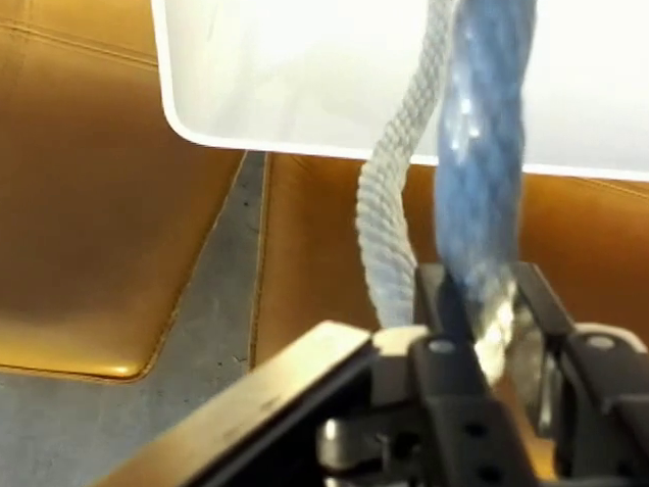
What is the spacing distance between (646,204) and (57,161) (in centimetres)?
48.4

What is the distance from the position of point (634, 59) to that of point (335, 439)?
49.1 centimetres

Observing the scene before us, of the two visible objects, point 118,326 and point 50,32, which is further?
point 50,32

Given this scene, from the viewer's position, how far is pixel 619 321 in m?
0.59

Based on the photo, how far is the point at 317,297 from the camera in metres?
0.56

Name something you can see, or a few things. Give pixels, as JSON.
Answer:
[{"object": "rope", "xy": [482, 142]}]

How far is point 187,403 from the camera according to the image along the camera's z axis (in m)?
0.63

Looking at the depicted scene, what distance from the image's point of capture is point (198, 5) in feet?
1.49

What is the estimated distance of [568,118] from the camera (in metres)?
0.49

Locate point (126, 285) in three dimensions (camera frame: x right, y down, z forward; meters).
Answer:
(-0.135, 0.028, 0.516)

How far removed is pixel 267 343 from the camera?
1.755 feet

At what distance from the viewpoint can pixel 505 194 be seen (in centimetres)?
14.8

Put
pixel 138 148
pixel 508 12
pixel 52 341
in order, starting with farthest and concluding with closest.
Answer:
pixel 138 148 → pixel 52 341 → pixel 508 12

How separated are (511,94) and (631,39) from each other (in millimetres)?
449

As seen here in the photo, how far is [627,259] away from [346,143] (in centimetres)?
29.8

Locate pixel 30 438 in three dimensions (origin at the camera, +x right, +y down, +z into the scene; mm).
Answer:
(-229, 152, 595)

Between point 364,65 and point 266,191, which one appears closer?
point 364,65

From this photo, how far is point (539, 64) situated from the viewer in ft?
1.71
